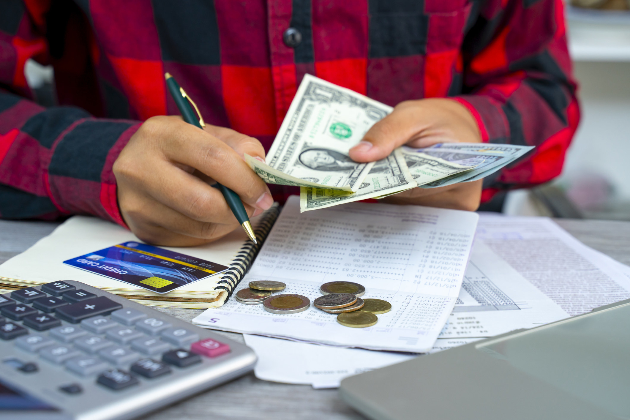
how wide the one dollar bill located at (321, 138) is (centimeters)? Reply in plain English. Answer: The one dollar bill located at (321, 138) has a width of 6.6 centimeters.
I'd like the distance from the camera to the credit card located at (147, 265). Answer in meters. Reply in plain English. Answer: The depth of the credit card located at (147, 265) is 0.351 meters.
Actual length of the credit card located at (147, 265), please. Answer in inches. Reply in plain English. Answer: Measured end to end, the credit card located at (147, 265) is approximately 3.2 inches.
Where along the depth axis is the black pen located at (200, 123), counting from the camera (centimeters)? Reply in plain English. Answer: Seen from the camera, the black pen located at (200, 123) lies at a depth of 39.1 centimeters.
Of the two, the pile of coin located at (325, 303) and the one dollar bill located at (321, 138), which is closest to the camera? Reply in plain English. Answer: Of the pile of coin located at (325, 303) and the one dollar bill located at (321, 138), nearest the camera position is the pile of coin.
